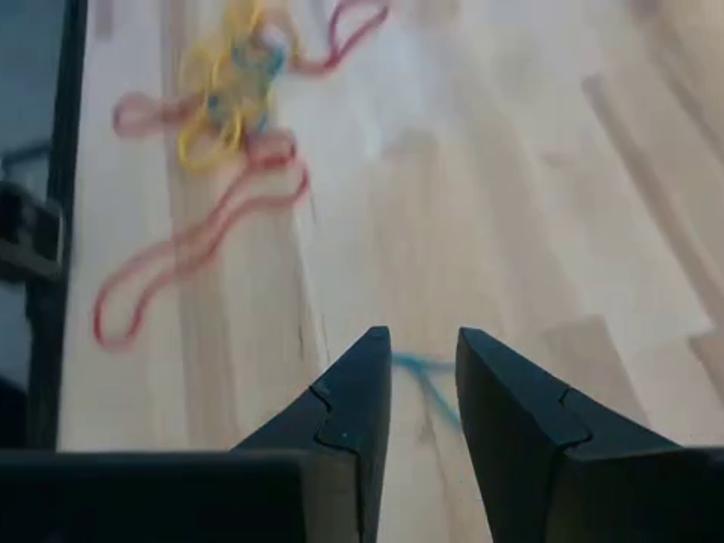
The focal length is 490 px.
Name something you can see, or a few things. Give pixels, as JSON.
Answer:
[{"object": "blue band", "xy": [426, 385]}]

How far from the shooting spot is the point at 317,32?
1.106 feet

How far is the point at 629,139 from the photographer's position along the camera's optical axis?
0.835 feet

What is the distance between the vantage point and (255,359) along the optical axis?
25.0cm

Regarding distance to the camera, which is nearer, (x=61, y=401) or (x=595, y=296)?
(x=595, y=296)

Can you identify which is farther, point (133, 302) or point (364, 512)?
point (133, 302)

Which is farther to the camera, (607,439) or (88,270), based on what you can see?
(88,270)

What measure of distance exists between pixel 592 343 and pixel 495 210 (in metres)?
0.082

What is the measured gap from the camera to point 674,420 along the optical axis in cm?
19.8

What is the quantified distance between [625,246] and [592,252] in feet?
0.053

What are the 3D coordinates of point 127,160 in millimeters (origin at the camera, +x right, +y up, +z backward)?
(-151, 72, -325)

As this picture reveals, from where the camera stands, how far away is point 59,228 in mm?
296

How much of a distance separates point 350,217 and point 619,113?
0.520 feet

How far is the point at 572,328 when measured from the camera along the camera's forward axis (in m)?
0.223

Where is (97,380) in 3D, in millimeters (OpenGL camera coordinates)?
(-139, -57, -265)

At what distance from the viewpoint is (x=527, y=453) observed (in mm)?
69

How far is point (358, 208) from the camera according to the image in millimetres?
273

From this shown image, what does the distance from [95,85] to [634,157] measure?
361 millimetres
